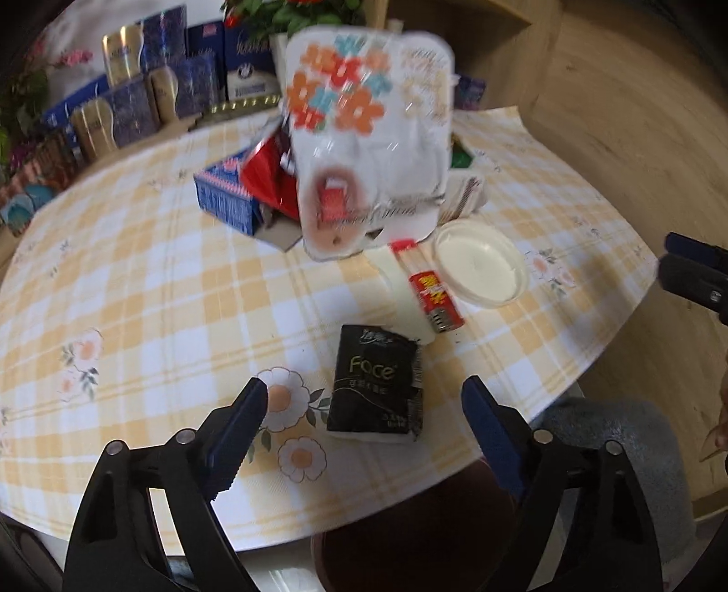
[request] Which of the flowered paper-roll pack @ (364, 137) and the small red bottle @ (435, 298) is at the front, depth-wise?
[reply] the flowered paper-roll pack
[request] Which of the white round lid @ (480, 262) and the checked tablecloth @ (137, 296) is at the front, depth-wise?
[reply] the checked tablecloth
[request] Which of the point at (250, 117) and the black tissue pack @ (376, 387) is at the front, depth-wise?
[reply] the black tissue pack @ (376, 387)
